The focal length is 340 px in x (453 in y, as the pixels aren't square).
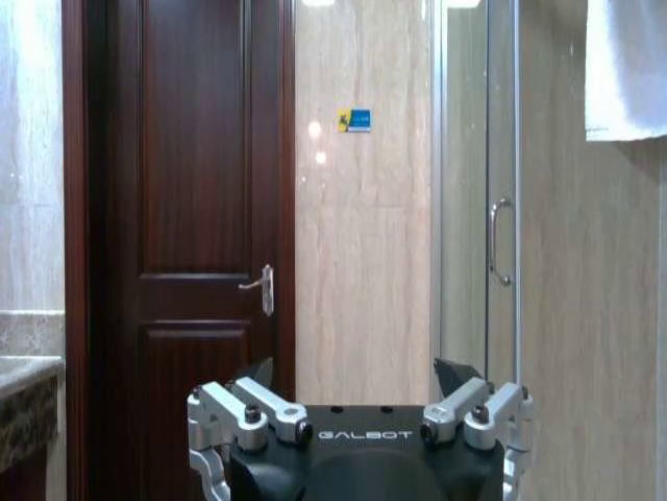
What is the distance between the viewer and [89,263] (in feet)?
3.951

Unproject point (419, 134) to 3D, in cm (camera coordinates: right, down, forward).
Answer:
(31.5, -33.4, 126.5)

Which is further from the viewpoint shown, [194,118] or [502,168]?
[194,118]

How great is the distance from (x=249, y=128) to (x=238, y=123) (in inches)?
1.86

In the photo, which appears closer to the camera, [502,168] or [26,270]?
[502,168]

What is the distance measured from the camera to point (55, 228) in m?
1.207

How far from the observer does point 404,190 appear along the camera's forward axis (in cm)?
126.1

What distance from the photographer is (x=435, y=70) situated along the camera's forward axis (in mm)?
1248

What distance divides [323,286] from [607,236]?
109.4 centimetres

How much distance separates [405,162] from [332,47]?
0.417m

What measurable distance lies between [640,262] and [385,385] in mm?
1045

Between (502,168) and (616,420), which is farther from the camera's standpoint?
(616,420)

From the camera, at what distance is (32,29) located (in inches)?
47.73

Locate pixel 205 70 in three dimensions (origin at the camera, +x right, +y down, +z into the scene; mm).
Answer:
(-507, -536, 1325)

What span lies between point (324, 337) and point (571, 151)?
1076 mm

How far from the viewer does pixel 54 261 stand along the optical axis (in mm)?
1204

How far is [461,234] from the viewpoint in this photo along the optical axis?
1.193 m

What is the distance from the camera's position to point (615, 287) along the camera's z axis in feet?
4.210

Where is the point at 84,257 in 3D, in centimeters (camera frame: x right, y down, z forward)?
(-88.4, 1.2, 119.0)

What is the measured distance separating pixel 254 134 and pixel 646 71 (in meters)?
1.140

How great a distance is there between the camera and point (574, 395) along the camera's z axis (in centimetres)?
127.7
